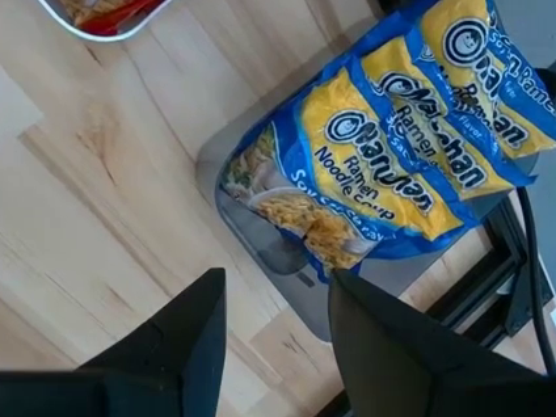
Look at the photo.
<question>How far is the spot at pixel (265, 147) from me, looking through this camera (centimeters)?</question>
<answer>About 24.3 cm</answer>
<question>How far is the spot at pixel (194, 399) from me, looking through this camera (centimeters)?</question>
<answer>About 6.7 cm</answer>
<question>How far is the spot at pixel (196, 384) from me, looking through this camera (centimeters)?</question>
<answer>About 6.8 cm</answer>
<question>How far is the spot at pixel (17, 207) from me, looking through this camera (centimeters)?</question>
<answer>About 24.0 cm</answer>
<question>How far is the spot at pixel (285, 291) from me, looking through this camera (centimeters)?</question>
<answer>About 29.2 cm</answer>
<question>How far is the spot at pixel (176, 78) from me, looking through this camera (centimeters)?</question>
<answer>About 26.2 cm</answer>
